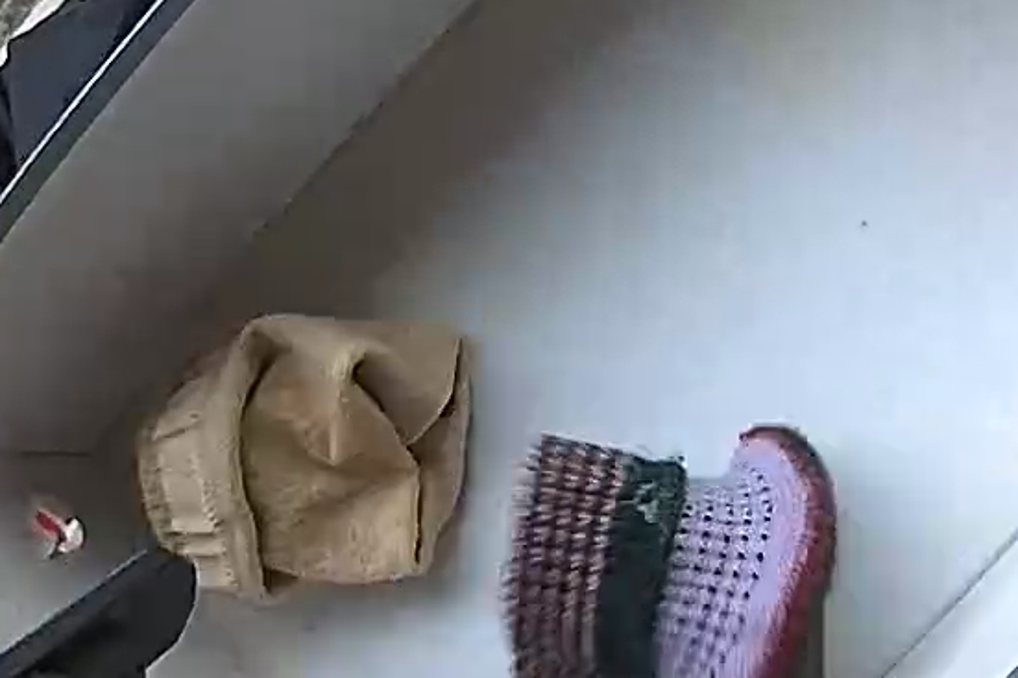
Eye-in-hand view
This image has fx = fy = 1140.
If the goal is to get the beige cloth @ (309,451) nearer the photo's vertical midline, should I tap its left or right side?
left
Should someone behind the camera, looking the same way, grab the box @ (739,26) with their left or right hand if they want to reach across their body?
left
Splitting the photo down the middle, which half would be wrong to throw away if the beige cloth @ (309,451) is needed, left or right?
left
